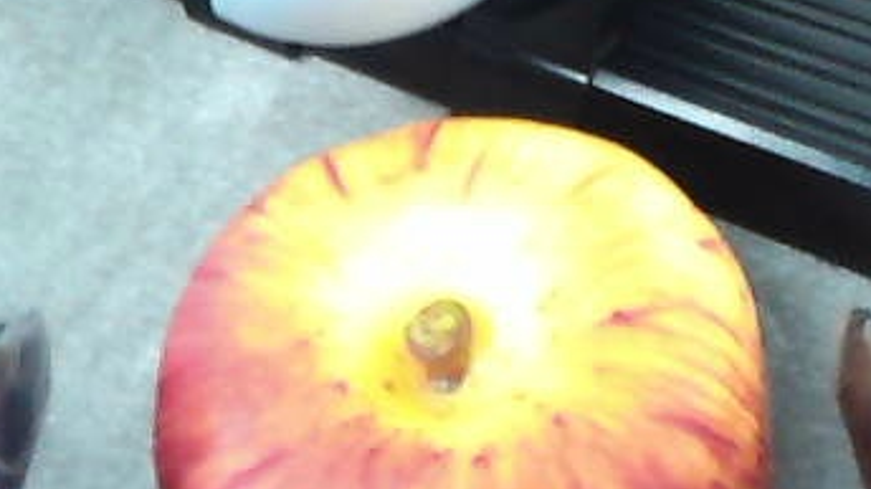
Compute the distance from the fingertips to the apple.
28 mm
